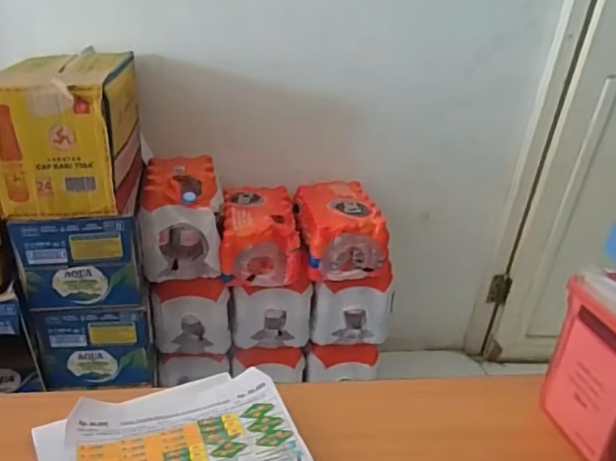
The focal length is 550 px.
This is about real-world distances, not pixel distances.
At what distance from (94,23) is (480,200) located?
1.162 m

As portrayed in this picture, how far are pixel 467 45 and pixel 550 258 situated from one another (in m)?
0.624

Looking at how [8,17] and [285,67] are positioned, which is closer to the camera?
[8,17]

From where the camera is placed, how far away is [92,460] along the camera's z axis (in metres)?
0.448

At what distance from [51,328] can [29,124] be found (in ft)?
1.509

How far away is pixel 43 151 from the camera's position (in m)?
1.071

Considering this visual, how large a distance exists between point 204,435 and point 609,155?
1475mm

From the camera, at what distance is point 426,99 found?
172.2 cm

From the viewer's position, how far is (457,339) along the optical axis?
1832 mm

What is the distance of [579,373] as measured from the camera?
54.8 cm

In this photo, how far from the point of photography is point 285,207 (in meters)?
1.449

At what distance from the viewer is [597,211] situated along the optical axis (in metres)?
1.697

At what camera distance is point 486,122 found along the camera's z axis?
1704mm

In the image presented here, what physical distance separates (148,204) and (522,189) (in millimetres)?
1036

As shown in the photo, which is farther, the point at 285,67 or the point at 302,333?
the point at 285,67

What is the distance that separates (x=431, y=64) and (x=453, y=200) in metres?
0.372

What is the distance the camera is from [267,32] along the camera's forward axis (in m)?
1.673

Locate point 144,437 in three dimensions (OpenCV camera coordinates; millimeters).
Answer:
(-154, 197, 487)

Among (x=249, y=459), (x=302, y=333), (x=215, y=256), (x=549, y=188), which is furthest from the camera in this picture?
(x=549, y=188)

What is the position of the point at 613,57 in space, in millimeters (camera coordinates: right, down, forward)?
(688, -384, 1596)

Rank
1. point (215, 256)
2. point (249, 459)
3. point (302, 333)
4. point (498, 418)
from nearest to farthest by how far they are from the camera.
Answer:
point (249, 459)
point (498, 418)
point (215, 256)
point (302, 333)

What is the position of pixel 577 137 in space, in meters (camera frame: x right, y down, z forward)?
(0.655, -0.214, 1.662)

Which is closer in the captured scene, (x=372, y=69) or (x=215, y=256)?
(x=215, y=256)
